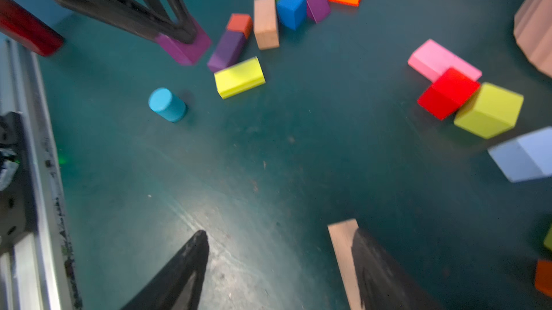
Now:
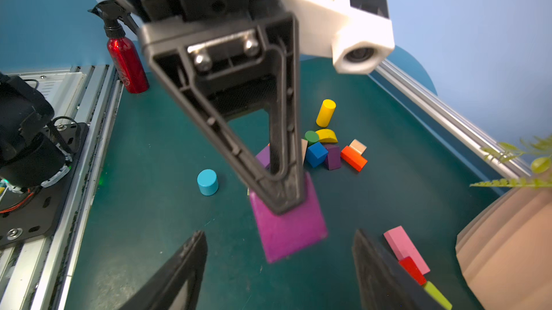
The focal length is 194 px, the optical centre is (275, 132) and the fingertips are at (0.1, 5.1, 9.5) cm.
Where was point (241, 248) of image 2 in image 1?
[235, 154]
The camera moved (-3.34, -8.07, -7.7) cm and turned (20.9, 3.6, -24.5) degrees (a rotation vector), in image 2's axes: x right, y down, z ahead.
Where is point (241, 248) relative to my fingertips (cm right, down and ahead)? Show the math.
In image 1: (235, 154)
Lens distortion: small
Without the rotation = (235, 154) rotated by (-20.9, -3.6, 24.5) degrees = (195, 206)
Parallax in x = 195 - 241 = -46 px
Pixels from centre = 195 - 275 = -80 px
Depth = (focal length * move right - pixels from centre * move ahead) / parallax = (194 * (-3.34) - (-80) * (-7.7)) / (-46) = (-647.96 - 616) / (-46) = -1263.96 / (-46) = 27.5 cm
Right of the camera ~ -4.8 cm
Down from the camera ~ 15.5 cm
Offset = (right, down, depth) - fingertips = (-4.8, 15.5, 27.5) - (0.1, 5.1, 9.5) = (-4.9, 10.4, 18.0) cm
Between the fingers? no
